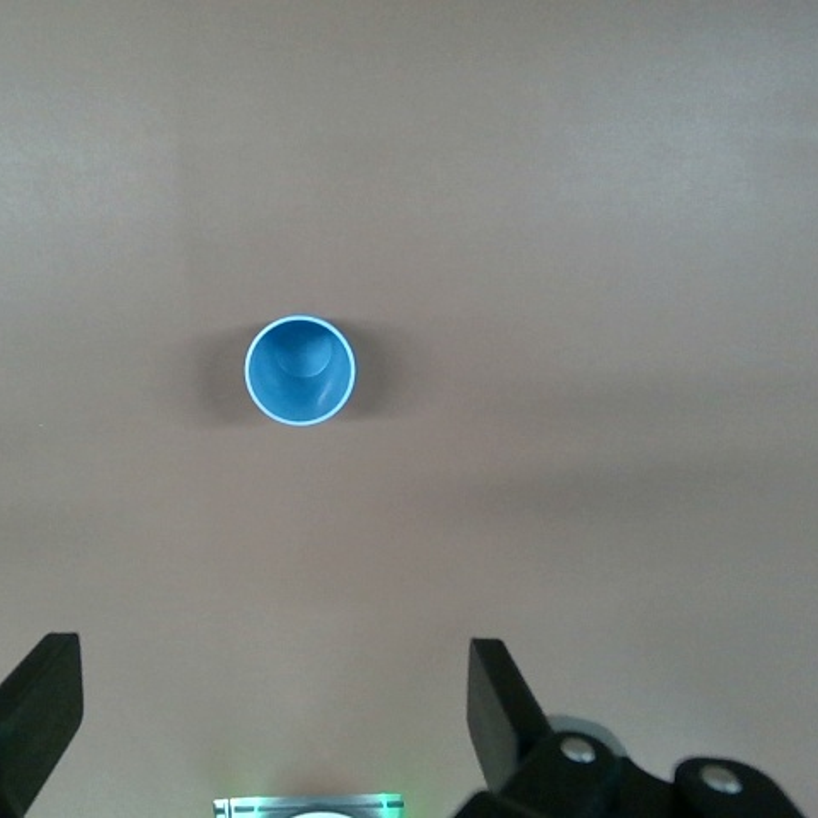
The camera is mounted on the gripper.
Is the gripper's aim off the cup at [302, 368] by no more than 2.8 centimetres? True or false? false
What's the depth to the cup at [302, 368] in centimetres? 57 centimetres
